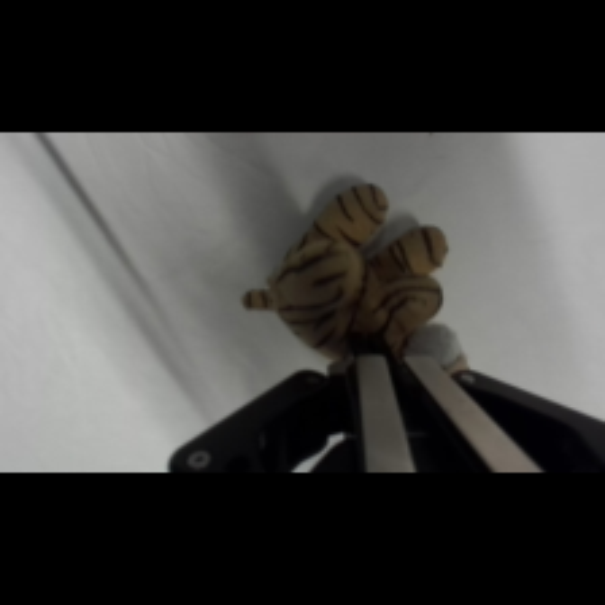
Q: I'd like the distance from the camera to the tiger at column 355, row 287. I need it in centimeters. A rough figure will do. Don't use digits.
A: Sixteen centimetres.
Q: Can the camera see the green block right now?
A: No.
